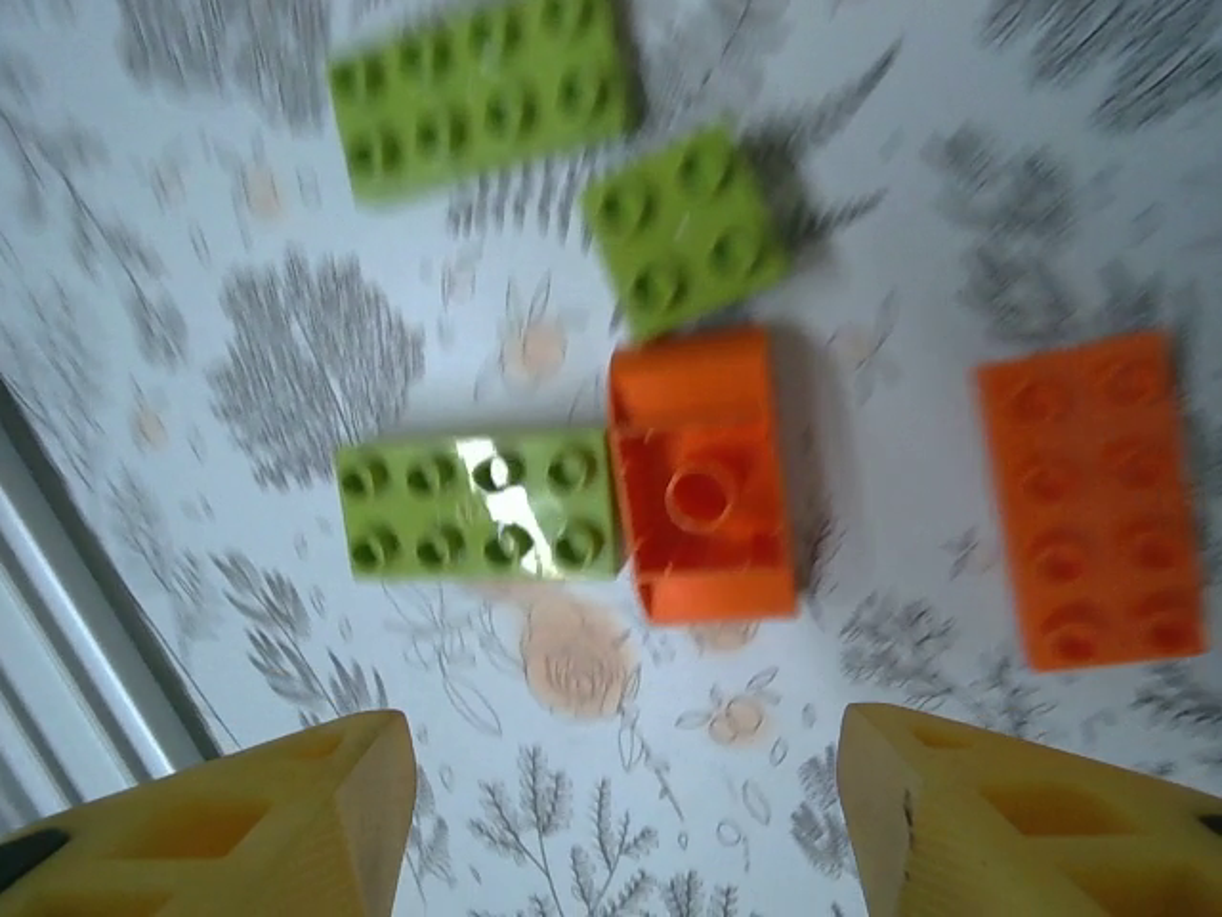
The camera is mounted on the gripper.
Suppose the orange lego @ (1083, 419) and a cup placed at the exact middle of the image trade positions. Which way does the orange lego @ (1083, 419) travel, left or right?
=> left
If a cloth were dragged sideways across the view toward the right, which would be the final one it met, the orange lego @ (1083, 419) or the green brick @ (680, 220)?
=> the orange lego
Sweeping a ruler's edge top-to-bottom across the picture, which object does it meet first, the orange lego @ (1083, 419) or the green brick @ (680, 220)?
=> the green brick
